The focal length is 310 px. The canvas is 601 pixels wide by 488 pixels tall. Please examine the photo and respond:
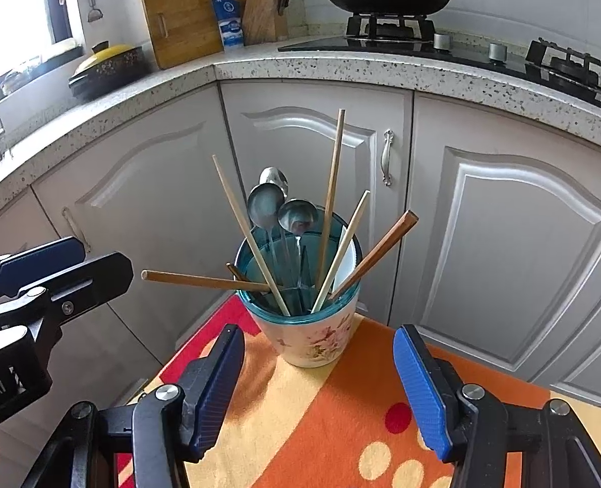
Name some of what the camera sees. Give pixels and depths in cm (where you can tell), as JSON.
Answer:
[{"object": "patterned orange cloth", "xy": [311, 438], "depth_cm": 27.3}, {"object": "grey cabinet doors", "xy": [514, 257], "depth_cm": 46.6}, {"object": "utensil cup", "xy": [306, 323], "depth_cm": 25.0}, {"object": "brown chopstick", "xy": [196, 280]}, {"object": "tall bamboo chopstick", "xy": [331, 197], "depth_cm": 29.9}]

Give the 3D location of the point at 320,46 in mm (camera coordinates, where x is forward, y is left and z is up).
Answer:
(518, -35, 388)

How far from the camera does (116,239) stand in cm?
57.3

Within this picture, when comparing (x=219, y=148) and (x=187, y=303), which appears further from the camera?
(x=187, y=303)

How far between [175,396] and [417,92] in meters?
0.486

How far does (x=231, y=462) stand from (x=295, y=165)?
57.5 centimetres

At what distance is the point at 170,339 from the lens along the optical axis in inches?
31.12

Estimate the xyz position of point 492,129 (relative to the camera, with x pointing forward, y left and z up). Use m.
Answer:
(0.371, -0.279, 0.171)

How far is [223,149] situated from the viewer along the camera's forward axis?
2.434 ft

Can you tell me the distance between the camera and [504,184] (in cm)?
40.7

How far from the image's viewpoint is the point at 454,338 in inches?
27.48

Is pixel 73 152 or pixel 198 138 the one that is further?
pixel 198 138

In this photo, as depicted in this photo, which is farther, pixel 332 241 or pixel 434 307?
pixel 434 307

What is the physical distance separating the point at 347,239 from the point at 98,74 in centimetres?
84.3

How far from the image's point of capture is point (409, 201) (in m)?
0.551

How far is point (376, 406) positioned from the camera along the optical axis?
0.950ft

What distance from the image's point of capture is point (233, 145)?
2.483 feet

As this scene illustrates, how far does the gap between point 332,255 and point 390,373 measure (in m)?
0.150
